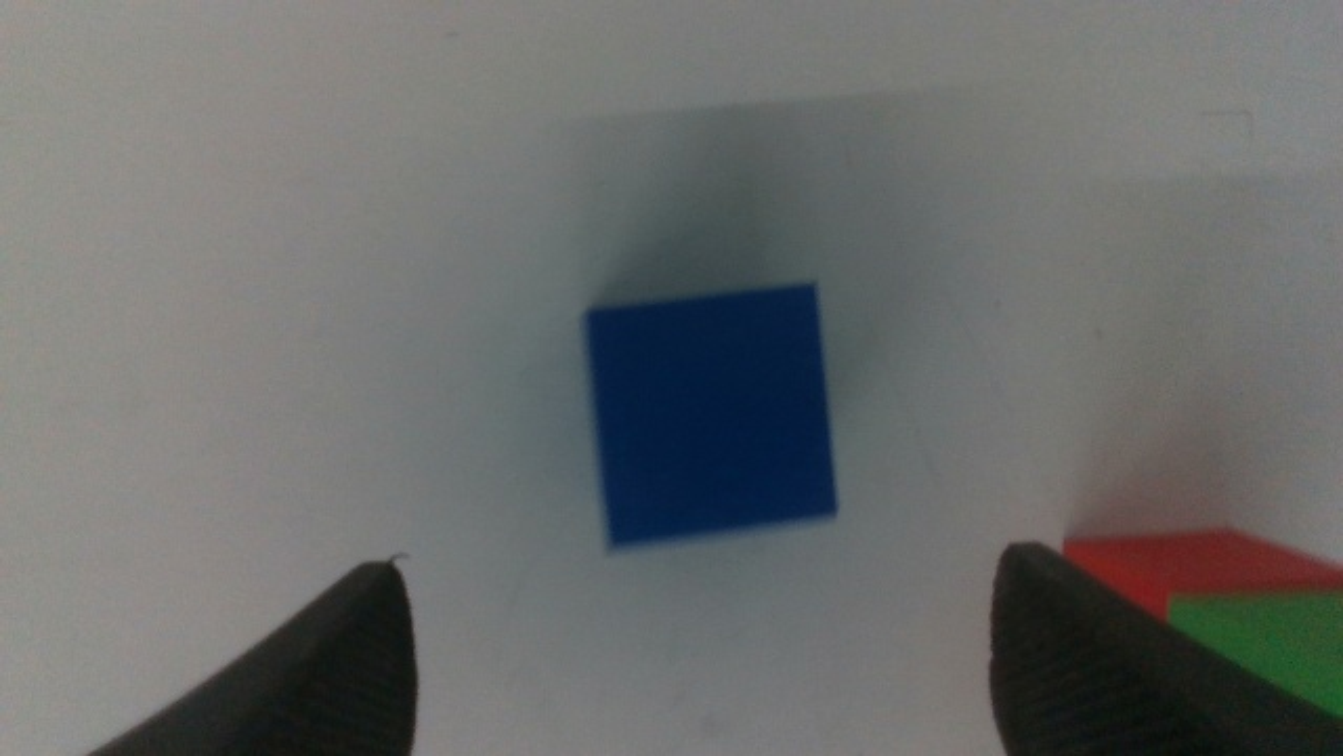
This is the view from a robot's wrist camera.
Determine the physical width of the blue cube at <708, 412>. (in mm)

51 millimeters

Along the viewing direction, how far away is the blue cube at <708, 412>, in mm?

200 millimeters

